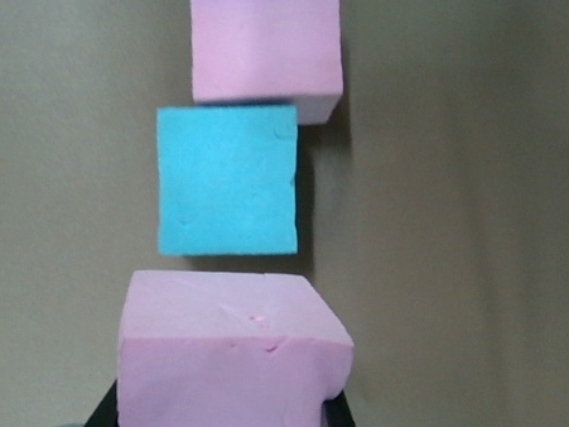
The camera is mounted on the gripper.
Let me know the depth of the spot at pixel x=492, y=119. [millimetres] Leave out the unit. 283
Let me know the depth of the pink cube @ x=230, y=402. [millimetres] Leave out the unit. 128
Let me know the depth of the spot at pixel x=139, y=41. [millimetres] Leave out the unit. 259
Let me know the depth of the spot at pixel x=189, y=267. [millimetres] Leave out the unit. 259
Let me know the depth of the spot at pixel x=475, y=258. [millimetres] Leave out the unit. 279
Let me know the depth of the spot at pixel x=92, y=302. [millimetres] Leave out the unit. 252
